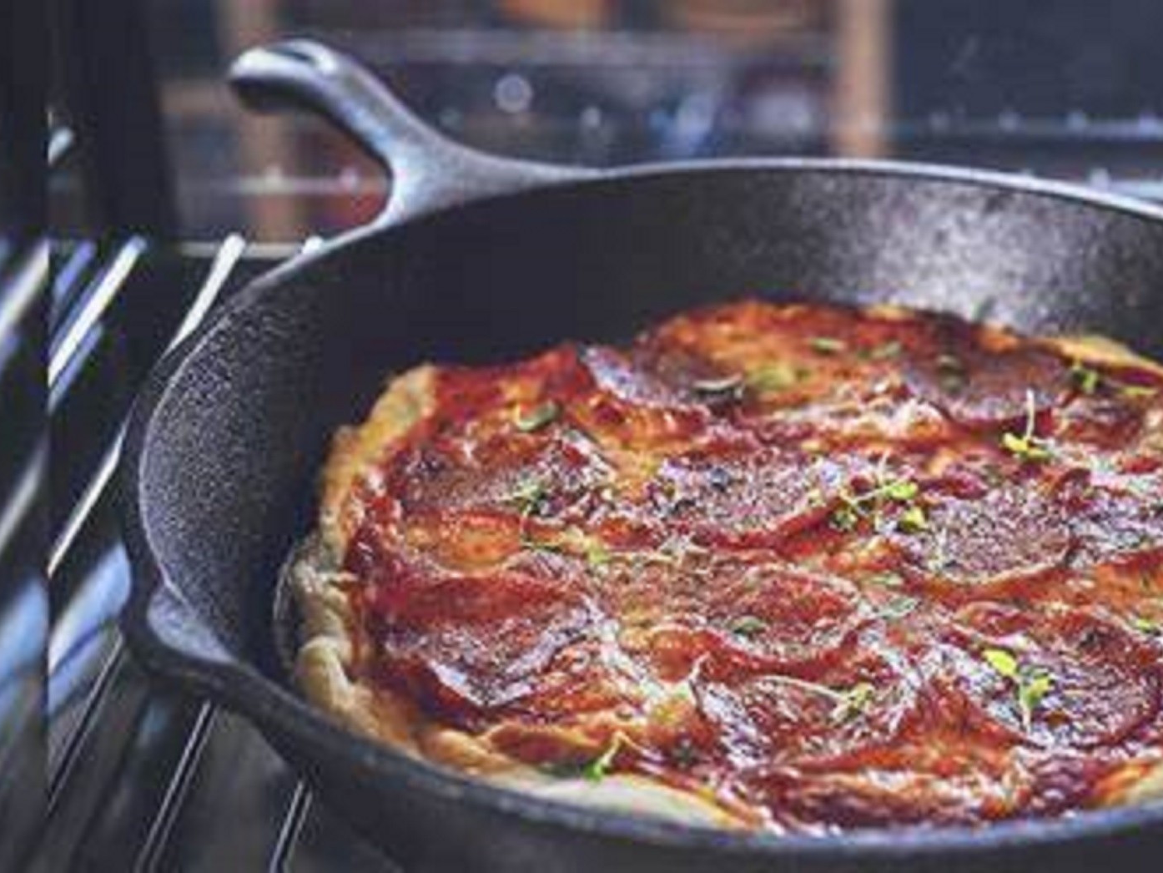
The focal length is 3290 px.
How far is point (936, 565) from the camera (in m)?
0.721
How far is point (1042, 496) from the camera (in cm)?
75.2
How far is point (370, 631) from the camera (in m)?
0.703
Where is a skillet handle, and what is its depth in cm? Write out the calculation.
Pixel: (379, 127)
Opposite edges: (242, 53), (586, 174)
Span in pixels = sqrt((586 - 242)**2 + (174 - 53)**2) = 365 px
True span ~ 9.0 cm
Depth = focal length * true span / span in pixels = 3290 * 9.0 / 365 = 81.1 cm
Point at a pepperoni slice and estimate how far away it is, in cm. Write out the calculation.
Pixel: (494, 643)
Opposite edges: (370, 623), (624, 686)
Span in pixels = sqrt((624 - 370)**2 + (686 - 623)**2) = 262 px
True span ~ 5.5 cm
Depth = focal length * true span / span in pixels = 3290 * 5.5 / 262 = 69.1 cm
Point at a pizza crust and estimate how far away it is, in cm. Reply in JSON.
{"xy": [1136, 781], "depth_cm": 64.5}
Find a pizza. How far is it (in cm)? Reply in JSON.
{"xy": [836, 576], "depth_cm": 71.9}
